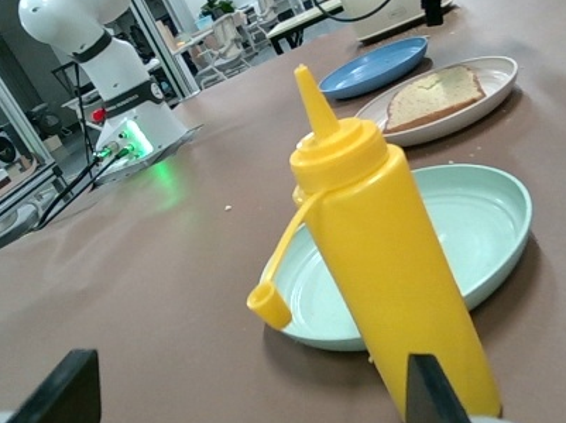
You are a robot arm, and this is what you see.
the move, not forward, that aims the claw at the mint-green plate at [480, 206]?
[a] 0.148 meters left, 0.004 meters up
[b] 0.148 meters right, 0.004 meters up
[b] 0.148 meters right, 0.004 meters up
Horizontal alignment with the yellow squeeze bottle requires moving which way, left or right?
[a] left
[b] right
[b] right
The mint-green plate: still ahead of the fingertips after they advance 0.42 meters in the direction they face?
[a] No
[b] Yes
[a] No
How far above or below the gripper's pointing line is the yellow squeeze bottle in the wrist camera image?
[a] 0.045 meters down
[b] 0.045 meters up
[b] 0.045 meters up
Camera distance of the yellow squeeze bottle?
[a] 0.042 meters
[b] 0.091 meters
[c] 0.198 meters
[c] 0.198 meters
